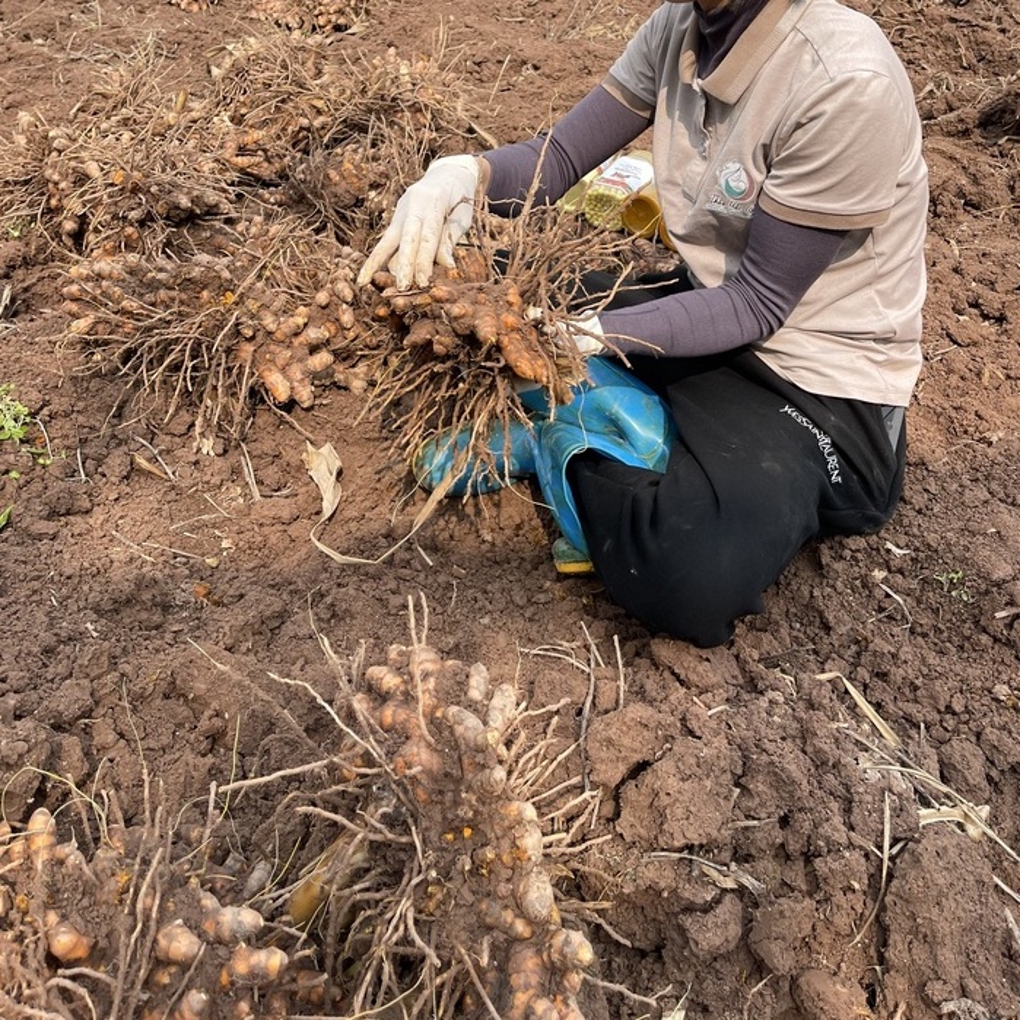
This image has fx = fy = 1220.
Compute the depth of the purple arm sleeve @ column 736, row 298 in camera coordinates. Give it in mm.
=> The purple arm sleeve @ column 736, row 298 sits about 1392 mm away.
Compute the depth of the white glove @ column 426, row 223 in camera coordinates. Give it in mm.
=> The white glove @ column 426, row 223 sits about 1451 mm away.
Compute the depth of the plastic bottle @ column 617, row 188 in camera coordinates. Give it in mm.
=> The plastic bottle @ column 617, row 188 sits about 1899 mm away.
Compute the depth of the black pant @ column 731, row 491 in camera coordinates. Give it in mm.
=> The black pant @ column 731, row 491 sits about 1395 mm away.
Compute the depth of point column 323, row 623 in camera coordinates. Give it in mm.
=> Point column 323, row 623 sits about 1434 mm away.
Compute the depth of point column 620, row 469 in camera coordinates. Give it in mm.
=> Point column 620, row 469 sits about 1462 mm away.
